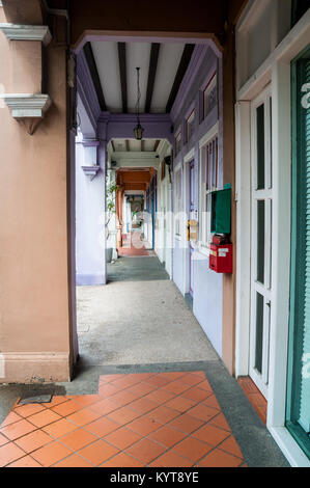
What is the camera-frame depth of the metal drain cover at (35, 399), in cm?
277.9
